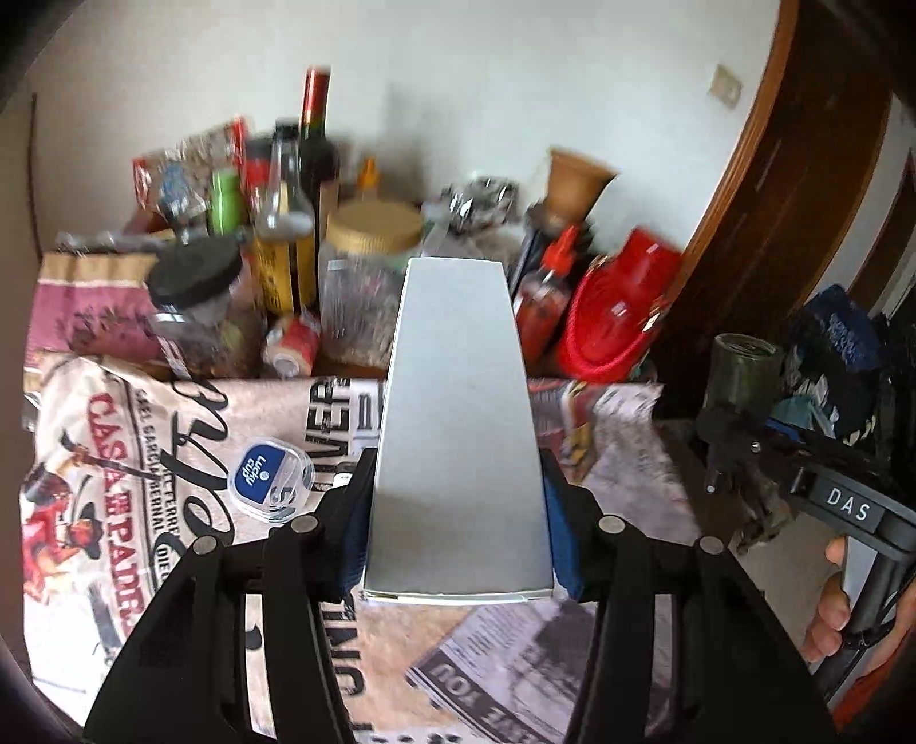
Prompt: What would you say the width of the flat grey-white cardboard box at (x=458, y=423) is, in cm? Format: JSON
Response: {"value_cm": 4.8}

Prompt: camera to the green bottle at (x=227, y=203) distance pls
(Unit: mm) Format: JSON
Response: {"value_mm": 326}

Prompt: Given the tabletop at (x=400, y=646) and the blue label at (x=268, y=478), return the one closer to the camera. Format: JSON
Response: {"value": "tabletop"}

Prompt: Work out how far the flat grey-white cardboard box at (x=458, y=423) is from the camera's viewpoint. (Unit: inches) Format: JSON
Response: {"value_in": 4.3}

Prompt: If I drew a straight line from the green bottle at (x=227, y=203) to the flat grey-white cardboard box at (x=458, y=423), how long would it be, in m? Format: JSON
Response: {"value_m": 0.417}

